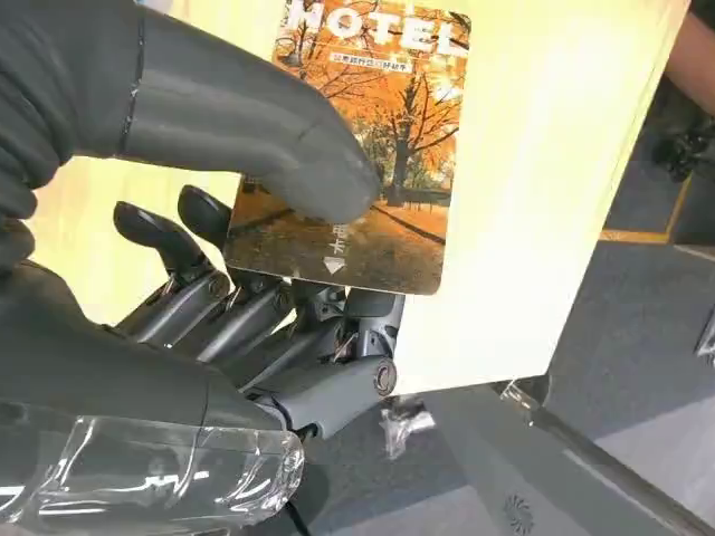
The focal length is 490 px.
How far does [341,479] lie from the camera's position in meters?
1.487

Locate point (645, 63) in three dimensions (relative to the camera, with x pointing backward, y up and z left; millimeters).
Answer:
(-434, 187, -261)

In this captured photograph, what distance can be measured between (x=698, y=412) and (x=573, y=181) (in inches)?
153.70

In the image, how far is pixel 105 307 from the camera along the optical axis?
0.834ft

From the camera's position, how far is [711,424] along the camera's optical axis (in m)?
3.671

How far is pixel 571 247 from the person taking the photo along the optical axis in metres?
0.472

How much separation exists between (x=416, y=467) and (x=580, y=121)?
4.947ft

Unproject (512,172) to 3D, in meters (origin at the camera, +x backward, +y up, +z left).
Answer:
(-0.394, 0.078, -0.126)

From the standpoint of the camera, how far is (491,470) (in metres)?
1.265

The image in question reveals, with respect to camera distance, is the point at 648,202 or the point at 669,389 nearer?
the point at 648,202

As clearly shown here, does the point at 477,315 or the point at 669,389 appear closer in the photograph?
the point at 477,315

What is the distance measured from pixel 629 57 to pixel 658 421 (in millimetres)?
3306

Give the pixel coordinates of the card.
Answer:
[368, 124]

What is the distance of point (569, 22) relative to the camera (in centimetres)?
37.1

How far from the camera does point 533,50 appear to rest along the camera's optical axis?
36.2 cm

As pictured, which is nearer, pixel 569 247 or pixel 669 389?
pixel 569 247

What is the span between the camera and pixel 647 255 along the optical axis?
2.212 metres

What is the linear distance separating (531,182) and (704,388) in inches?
148.89
